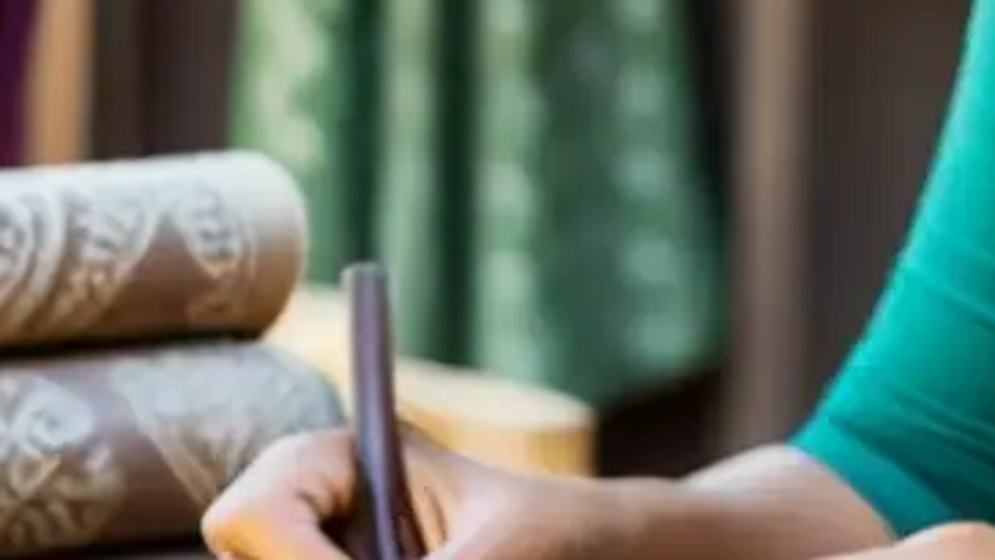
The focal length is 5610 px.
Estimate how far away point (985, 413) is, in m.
1.749
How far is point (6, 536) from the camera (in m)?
1.674
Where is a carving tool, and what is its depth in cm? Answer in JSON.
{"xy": [375, 479], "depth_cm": 160.0}
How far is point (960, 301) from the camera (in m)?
1.753
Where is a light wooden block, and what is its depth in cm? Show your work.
Location: (446, 397)
Opposite edges: (274, 320), (594, 460)
Apparent span = sqrt((594 - 274)**2 + (460 - 320)**2) = 349 px
Actual span ~ 12.8 cm
Distance = focal length * actual span / apparent span = 5610 * 12.8 / 349 = 205.8 cm
